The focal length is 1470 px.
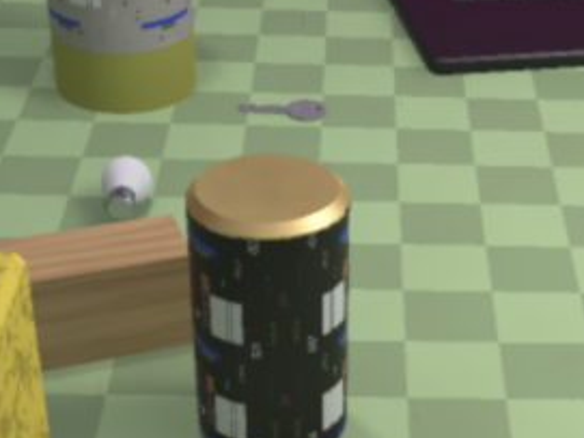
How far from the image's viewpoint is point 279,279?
0.584 metres

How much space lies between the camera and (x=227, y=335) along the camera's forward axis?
603 mm

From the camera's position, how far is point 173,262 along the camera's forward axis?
0.693m

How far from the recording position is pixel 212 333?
608mm

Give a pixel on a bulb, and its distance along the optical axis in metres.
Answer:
[126,186], 0.813 metres

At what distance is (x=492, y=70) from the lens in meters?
0.987

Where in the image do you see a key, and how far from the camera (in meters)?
(292, 111), 0.931 meters
